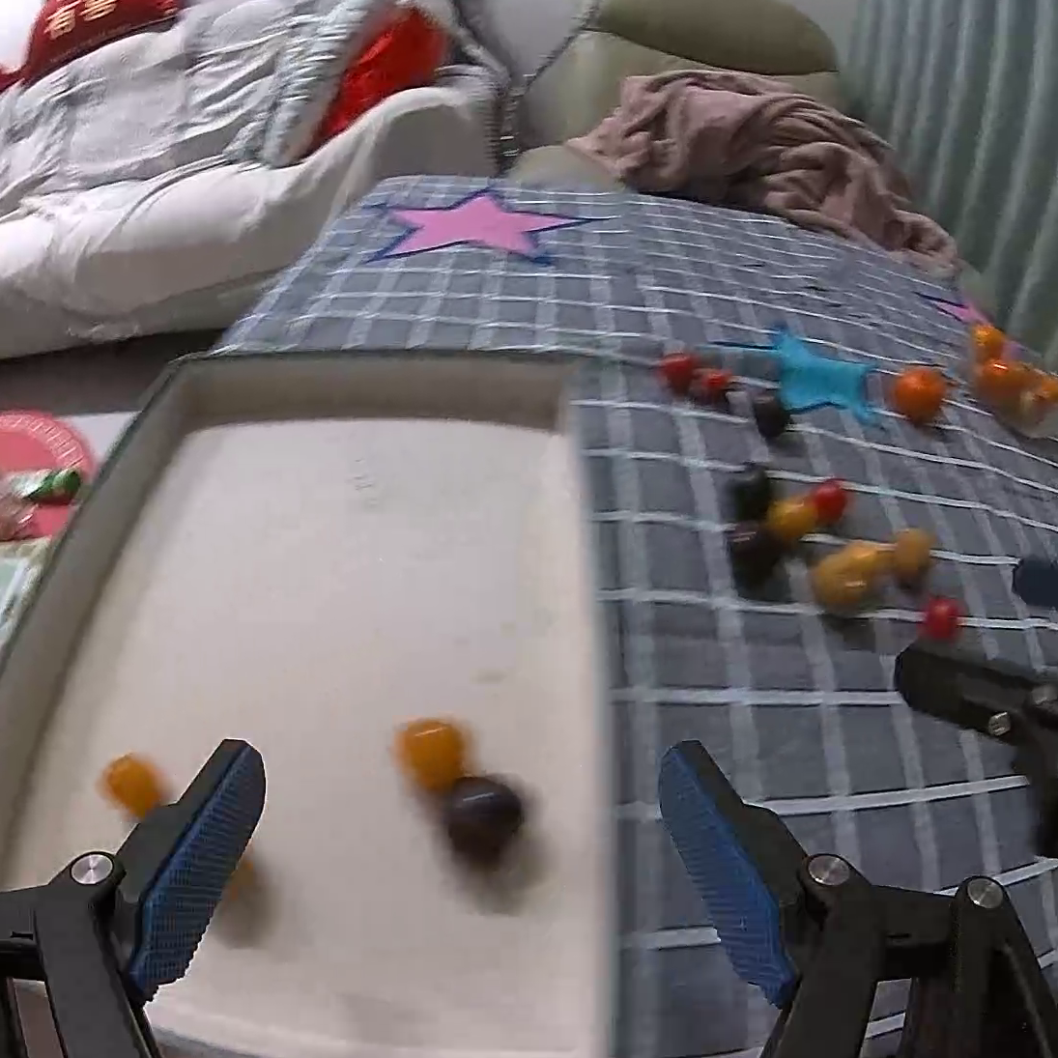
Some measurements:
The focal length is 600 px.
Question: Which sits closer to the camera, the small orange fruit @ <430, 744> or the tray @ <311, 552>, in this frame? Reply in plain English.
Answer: Of the tray @ <311, 552> and the small orange fruit @ <430, 744>, the one nearer the lens is the small orange fruit.

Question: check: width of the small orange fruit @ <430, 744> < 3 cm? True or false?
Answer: true

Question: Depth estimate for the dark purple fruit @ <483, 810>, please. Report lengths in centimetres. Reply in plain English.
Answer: The camera is separated from the dark purple fruit @ <483, 810> by 15.4 cm.

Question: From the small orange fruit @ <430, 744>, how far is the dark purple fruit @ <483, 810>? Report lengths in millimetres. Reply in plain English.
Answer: The 3D distance between the small orange fruit @ <430, 744> and the dark purple fruit @ <483, 810> comes to 25 mm.

